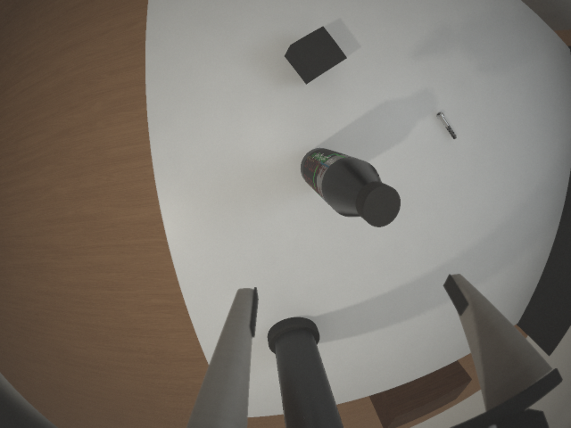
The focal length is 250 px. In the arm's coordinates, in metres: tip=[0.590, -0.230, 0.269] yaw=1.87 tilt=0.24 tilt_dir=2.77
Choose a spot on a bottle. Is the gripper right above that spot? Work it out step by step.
Bottle: pixel (351, 186)
Going straight down, the gripper lands at: (280, 172)
Error right in the picture ≈ 0.036 m
Error up in the picture ≈ 0.012 m (as if seen from straight overhead; perspective puts the point's pixel below the landing spot)
Picture right, in the arm's axes = (cos(yaw), sin(yaw)) = (cos(1.87), sin(1.87)) = (-0.295, 0.956)
Picture up, in the arm's axes = (-sin(yaw), cos(yaw)) = (-0.956, -0.295)
Move = error right × picture right + error up × picture up = 0.036 × (-0.295, 0.956) + 0.012 × (-0.956, -0.295) = (-0.022, 0.031) m
New position = tip + move = (0.590, -0.230) + (-0.022, 0.031) = (0.568, -0.199) m
Distance to move = √((-0.022)² + 0.031²) = 0.038 m
Lined up (within 0.02 m)? 0.038 ≥ 0.02, so no
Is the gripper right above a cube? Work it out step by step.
Cube: pixel (314, 54)
Going straight down, the gripper lands at: (280, 172)
Error right in the picture ≈ 0.033 m
Error up in the picture ≈ 0.133 m
Picture right, in the arm's axes = (cos(yaw), sin(yaw)) = (cos(1.87), sin(1.87)) = (-0.295, 0.956)
Picture up, in the arm's axes = (-sin(yaw), cos(yaw)) = (-0.956, -0.295)
Move = error right × picture right + error up × picture up = 0.033 × (-0.295, 0.956) + 0.133 × (-0.956, -0.295) = (-0.137, -0.008) m
New position = tip + move = (0.590, -0.230) + (-0.137, -0.008) = (0.453, -0.238) m
Distance to move = √((-0.137)² + (-0.008)²) = 0.137 m
Lined up (within 0.02 m)? 0.137 ≥ 0.02, so no
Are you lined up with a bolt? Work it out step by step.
Bolt: pixel (446, 124)
Going straight down, the gripper lands at: (280, 172)
Error right in the picture ≈ 0.249 m
Error up in the picture ≈ 0.072 m
Picture right, in the arm's axes = (cos(yaw), sin(yaw)) = (cos(1.87), sin(1.87)) = (-0.295, 0.956)
Picture up, in the arm's axes = (-sin(yaw), cos(yaw)) = (-0.956, -0.295)
Move = error right × picture right + error up × picture up = 0.249 × (-0.295, 0.956) + 0.072 × (-0.956, -0.295) = (-0.142, 0.217) m
New position = tip + move = (0.590, -0.230) + (-0.142, 0.217) = (0.448, -0.013) m
Distance to move = √((-0.142)² + 0.217²) = 0.259 m
Lined up (within 0.02 m)? 0.259 ≥ 0.02, so no
